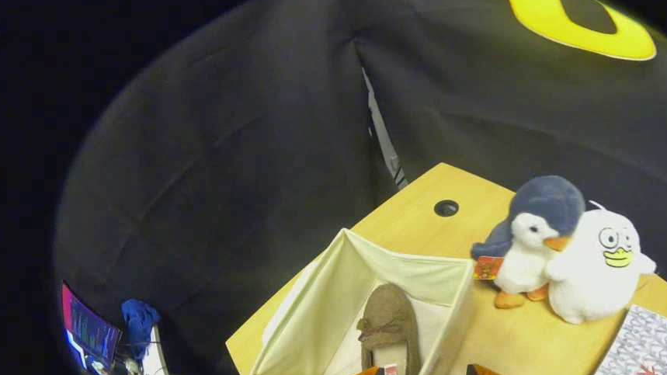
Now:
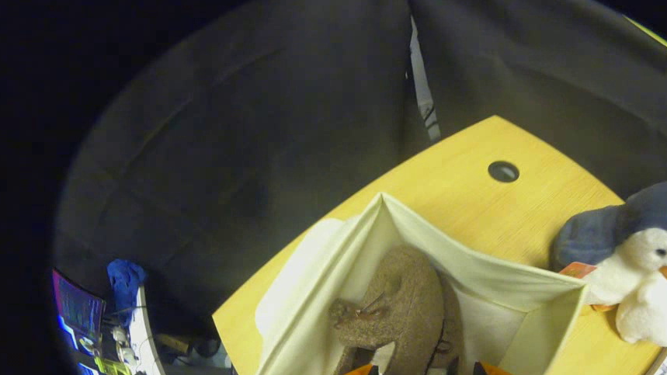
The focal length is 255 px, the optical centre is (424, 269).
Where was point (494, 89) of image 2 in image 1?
[437, 140]
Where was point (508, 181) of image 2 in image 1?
[451, 214]
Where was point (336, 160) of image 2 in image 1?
[322, 216]
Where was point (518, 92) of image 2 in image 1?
[455, 139]
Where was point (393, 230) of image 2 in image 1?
[353, 254]
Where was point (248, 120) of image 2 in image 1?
[246, 183]
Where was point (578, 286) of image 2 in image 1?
[466, 265]
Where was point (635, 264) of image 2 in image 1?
[528, 246]
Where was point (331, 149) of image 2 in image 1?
[317, 207]
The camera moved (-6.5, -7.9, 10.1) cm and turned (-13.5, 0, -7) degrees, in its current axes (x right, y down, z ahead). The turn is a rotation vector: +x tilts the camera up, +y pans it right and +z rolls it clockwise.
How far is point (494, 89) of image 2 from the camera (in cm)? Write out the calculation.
In image 1: (437, 140)
Lens distortion: too large to triangulate
Estimated depth ≈ 43.8 cm
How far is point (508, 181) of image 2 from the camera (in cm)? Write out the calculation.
In image 1: (451, 214)
Lens distortion: too large to triangulate
Estimated depth ≈ 39.6 cm
